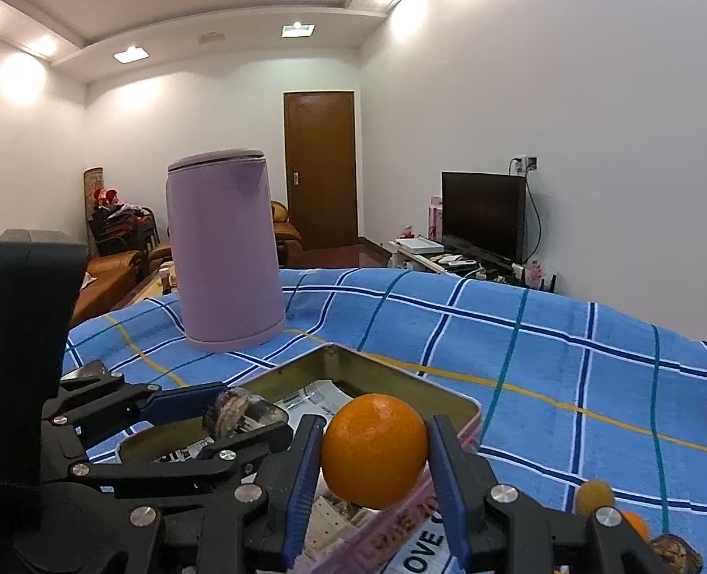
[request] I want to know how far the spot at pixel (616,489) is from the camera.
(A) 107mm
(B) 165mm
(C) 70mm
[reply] B
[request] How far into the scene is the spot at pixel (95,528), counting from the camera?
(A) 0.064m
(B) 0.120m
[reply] A
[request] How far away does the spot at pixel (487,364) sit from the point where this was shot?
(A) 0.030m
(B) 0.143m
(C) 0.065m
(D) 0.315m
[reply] D
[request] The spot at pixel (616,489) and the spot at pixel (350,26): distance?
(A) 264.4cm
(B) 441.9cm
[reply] B
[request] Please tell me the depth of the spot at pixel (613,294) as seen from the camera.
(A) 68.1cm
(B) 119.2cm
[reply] B
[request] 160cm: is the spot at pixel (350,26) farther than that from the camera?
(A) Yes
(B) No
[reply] A
